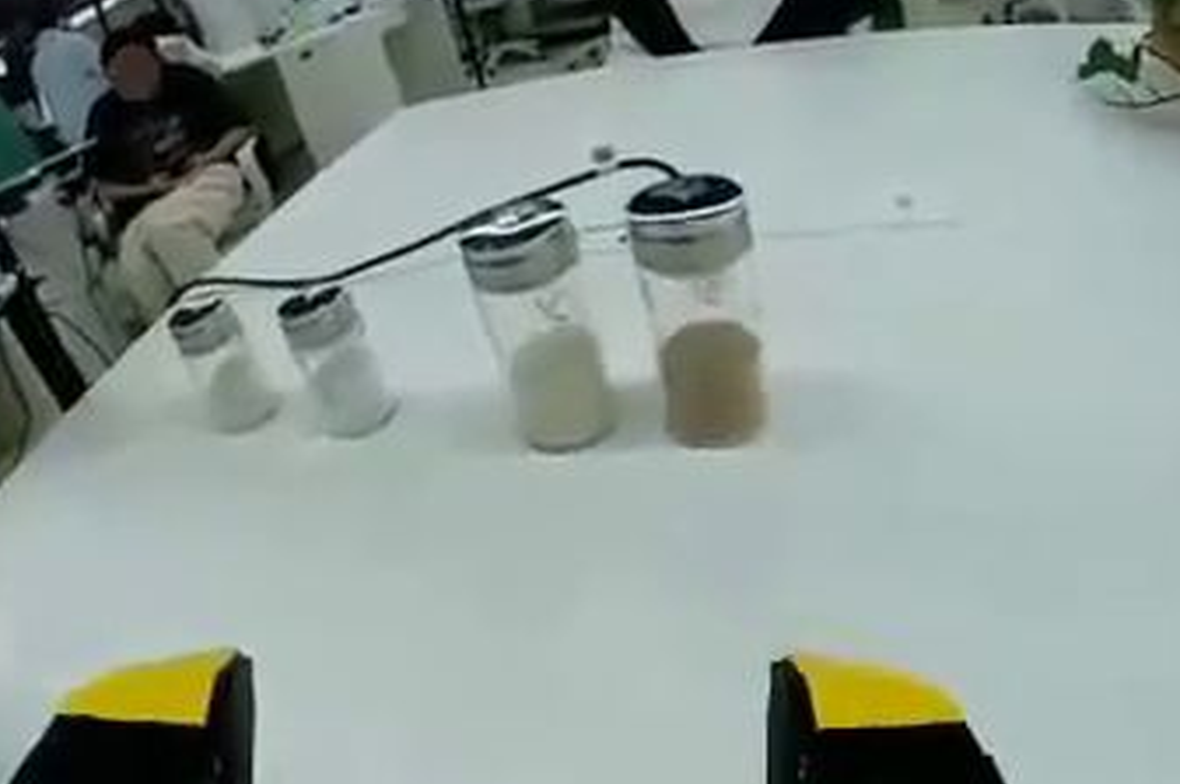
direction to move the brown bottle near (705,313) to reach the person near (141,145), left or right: left
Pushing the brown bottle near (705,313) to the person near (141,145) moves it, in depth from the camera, farther
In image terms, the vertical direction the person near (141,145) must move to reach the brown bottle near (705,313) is down.
